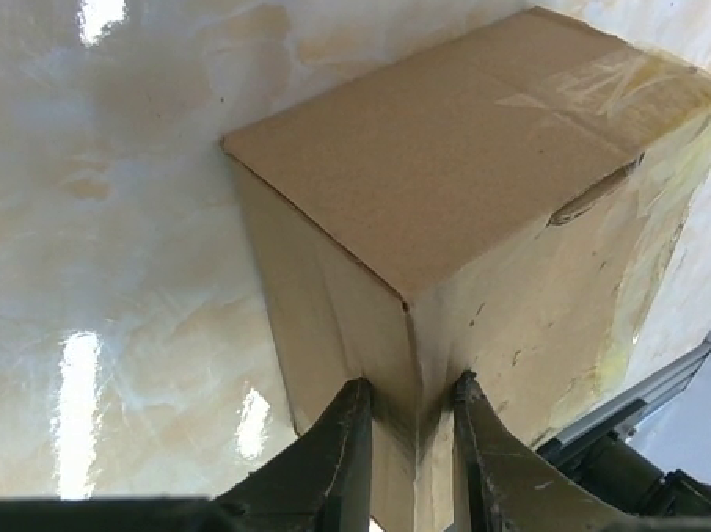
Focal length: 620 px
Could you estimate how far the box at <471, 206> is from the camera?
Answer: 11.5 cm
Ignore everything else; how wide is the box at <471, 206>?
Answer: 13.4 cm
